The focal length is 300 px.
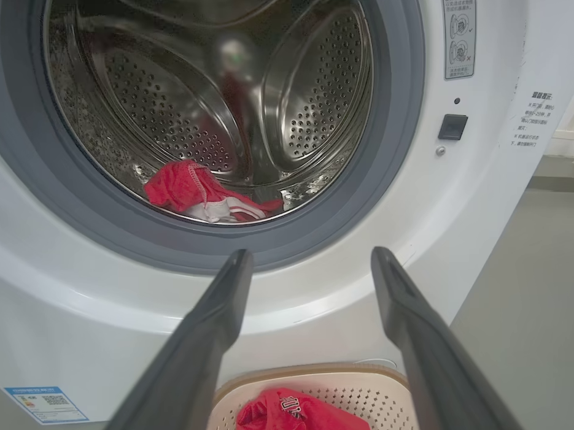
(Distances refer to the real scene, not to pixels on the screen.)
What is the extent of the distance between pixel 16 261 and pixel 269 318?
27.2 centimetres

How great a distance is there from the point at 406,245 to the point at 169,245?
25.3 cm

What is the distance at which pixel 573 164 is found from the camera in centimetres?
134.1

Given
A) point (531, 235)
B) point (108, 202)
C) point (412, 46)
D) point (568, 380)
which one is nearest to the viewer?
point (412, 46)

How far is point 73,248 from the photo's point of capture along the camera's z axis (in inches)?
12.15

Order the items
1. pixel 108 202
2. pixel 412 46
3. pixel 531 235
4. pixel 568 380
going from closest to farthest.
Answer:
pixel 412 46 → pixel 108 202 → pixel 568 380 → pixel 531 235

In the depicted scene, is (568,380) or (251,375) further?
(568,380)

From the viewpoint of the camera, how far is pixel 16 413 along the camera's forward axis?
1.462 feet

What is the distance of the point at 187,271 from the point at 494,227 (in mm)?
327

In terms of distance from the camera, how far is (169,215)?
1.162ft

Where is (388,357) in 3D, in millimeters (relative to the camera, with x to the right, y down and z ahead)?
(147, 209, 420)

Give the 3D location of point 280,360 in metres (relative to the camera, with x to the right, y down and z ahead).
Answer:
(-0.009, 0.206, 0.419)

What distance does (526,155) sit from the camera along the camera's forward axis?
25.4 centimetres

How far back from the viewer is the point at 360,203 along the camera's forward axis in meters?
0.306

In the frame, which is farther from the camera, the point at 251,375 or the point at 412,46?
the point at 251,375

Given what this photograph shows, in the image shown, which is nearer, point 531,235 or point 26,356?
point 26,356

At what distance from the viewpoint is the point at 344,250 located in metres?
0.329

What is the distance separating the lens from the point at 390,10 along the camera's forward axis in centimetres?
22.1

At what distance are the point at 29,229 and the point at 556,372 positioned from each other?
950 millimetres

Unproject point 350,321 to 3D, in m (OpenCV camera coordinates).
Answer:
(0.079, 0.135, 0.370)

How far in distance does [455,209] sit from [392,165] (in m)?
0.080

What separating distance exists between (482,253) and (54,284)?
461 millimetres

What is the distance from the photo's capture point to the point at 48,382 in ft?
1.277
